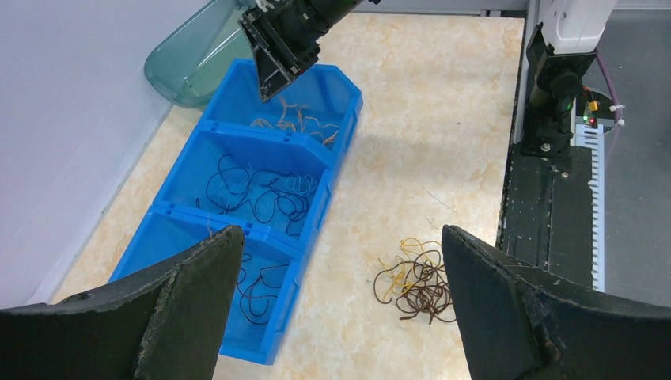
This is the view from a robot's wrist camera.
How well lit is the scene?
It is brightly and fairly evenly lit, so the tabletop and the bins are easy to see.

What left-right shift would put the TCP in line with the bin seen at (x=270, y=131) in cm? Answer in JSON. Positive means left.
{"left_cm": 11.1}

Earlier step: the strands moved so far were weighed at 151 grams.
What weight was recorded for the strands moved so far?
151 grams

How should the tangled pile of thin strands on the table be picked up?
Pinch a few strands gently and lift slowly so that the rest can slip free.

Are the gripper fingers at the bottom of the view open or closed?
Open, with a wide gap

